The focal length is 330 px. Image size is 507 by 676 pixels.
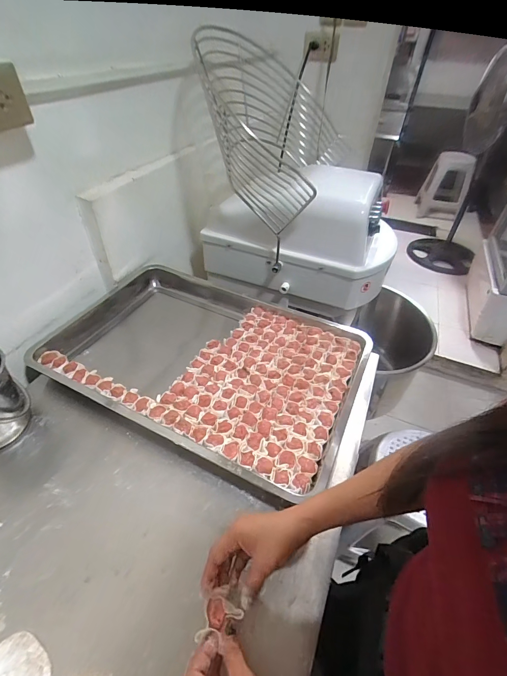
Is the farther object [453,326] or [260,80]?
[453,326]

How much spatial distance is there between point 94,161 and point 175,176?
0.221 m

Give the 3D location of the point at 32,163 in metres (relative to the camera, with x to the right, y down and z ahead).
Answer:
(-0.391, -0.308, 0.582)

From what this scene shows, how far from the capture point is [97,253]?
75.4 centimetres

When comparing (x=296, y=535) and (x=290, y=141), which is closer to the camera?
(x=296, y=535)

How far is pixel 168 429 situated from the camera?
52.6cm

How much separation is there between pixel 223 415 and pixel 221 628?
0.277 m

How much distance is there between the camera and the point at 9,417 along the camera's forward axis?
515 mm

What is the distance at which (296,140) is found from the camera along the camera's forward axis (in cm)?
106.6

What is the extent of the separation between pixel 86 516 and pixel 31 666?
5.92 inches

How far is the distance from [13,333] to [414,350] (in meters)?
1.259

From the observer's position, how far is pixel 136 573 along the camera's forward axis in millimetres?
426

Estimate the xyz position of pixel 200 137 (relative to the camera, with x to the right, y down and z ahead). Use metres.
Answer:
(-0.148, -0.562, 0.923)

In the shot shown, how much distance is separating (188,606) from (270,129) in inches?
45.67

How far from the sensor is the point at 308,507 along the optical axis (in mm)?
377

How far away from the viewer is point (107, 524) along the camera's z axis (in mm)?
460

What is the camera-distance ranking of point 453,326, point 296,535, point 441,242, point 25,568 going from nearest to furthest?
point 296,535
point 25,568
point 453,326
point 441,242

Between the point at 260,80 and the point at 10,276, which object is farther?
the point at 260,80

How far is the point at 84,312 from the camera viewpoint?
29.62 inches

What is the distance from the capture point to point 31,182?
1.945 feet

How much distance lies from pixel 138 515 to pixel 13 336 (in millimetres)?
417

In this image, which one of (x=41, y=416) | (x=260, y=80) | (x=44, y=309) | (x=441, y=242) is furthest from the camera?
(x=441, y=242)

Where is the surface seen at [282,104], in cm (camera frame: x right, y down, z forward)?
(8.9, -71.1, 100.3)
